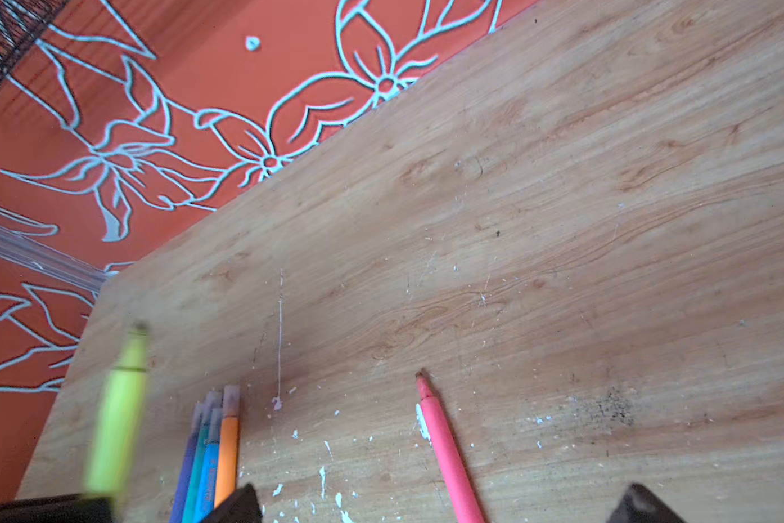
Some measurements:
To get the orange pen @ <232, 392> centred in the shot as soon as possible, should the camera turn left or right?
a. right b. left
b.

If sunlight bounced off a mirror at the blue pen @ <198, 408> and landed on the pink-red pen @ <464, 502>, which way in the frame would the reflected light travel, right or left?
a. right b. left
a.

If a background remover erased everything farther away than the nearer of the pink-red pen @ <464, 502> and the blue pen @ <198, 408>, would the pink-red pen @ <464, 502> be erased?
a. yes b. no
b.

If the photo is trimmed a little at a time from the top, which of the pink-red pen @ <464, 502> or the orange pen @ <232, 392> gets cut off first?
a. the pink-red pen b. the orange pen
b.

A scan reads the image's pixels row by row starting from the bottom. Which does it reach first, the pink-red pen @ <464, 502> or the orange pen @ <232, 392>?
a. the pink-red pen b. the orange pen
a.

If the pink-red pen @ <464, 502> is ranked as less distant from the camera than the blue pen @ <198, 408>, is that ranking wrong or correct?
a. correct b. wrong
a.

